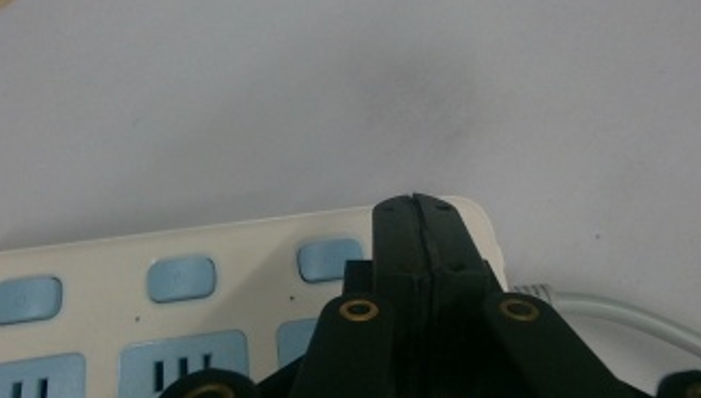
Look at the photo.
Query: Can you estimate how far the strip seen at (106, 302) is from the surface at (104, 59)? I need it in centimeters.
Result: 11.2 cm
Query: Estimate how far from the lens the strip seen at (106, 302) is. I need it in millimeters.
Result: 130 mm
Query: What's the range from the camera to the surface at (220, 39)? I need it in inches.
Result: 7.8 in
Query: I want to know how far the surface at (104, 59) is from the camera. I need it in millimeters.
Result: 194 mm
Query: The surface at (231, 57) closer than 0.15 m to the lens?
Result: No
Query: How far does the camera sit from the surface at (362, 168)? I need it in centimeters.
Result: 17.9 cm
